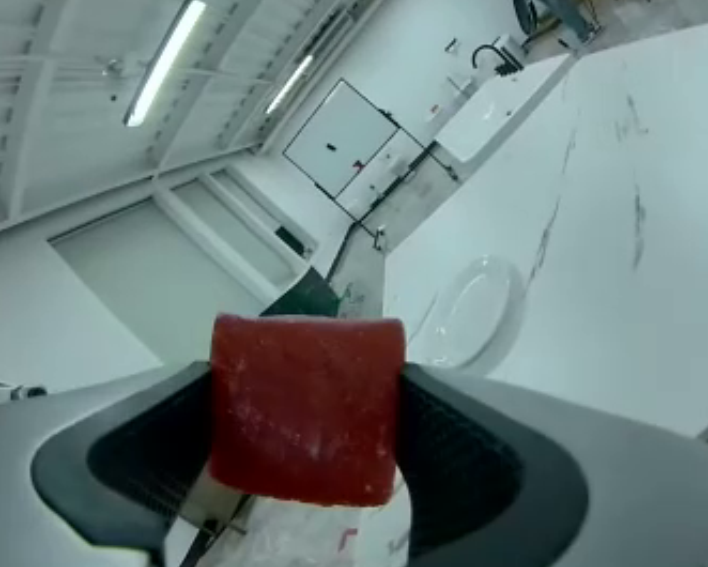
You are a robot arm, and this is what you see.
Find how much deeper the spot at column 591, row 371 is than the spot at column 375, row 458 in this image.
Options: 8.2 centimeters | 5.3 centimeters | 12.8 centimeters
12.8 centimeters

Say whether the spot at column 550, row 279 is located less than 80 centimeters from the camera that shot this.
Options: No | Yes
Yes

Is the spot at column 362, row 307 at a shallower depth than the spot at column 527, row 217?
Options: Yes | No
No

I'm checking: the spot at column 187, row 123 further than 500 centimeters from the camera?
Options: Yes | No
No

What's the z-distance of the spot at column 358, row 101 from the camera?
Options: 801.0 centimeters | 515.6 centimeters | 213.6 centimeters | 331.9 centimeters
331.9 centimeters

